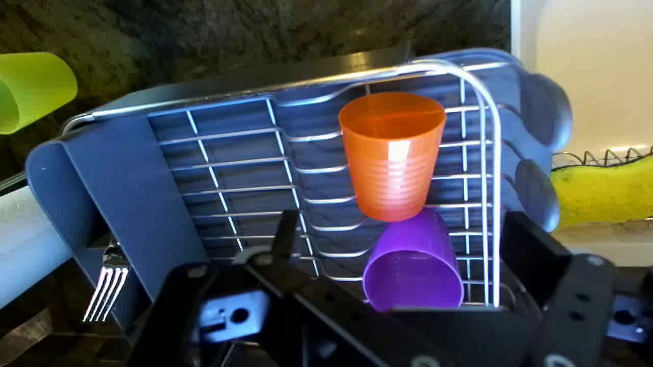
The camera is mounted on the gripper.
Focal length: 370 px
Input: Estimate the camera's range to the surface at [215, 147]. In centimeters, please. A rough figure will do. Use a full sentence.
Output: The surface at [215, 147] sits 38 cm from the camera.
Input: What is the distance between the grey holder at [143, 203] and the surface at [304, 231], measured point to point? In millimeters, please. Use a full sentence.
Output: Taking depth into account, the grey holder at [143, 203] and the surface at [304, 231] are 157 mm apart.
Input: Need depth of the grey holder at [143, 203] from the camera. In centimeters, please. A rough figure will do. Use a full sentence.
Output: In this image, the depth of the grey holder at [143, 203] is roughly 35 cm.
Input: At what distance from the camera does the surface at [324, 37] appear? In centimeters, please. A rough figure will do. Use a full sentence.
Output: Relative to the camera, the surface at [324, 37] sits at a depth of 35 cm.
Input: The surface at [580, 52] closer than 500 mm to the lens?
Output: yes
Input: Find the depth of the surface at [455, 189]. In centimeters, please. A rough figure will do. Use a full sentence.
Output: The range from the camera to the surface at [455, 189] is 34 cm.
